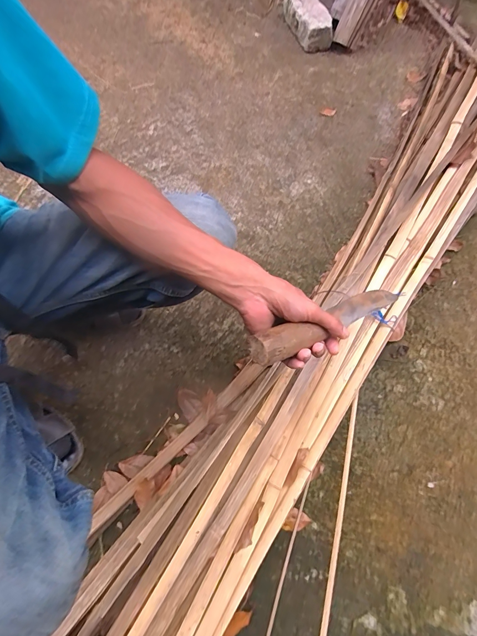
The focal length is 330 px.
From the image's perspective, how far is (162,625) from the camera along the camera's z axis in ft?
1.586

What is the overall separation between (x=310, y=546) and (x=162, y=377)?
407 mm

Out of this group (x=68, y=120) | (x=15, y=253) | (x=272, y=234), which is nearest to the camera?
(x=68, y=120)

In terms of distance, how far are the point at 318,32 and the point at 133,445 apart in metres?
1.191

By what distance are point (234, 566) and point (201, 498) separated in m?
0.110

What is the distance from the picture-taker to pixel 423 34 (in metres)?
1.017

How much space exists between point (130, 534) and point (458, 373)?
0.695 meters

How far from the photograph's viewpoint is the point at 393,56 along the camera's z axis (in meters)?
0.987

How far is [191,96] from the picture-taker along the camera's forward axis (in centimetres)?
92.9

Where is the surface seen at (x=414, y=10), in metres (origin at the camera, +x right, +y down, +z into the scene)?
(0.570, -0.993, 1.055)

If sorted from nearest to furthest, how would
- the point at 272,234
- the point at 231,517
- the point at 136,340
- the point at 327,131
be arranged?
the point at 231,517
the point at 136,340
the point at 272,234
the point at 327,131

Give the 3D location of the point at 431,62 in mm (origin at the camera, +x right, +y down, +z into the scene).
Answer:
(576, -760, 972)

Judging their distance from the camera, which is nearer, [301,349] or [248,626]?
[301,349]

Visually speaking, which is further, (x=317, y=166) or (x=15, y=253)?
(x=317, y=166)

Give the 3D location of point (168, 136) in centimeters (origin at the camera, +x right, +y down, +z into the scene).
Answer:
(-19.0, -49.7, 89.2)

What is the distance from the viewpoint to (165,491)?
0.585 m

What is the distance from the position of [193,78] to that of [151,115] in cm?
18.9

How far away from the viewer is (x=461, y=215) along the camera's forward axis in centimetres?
72.2

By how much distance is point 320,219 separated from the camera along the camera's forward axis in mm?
800

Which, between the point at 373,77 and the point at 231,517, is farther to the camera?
the point at 373,77

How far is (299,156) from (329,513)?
82.2 centimetres

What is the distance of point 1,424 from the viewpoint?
0.357 meters

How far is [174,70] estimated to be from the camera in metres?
0.967
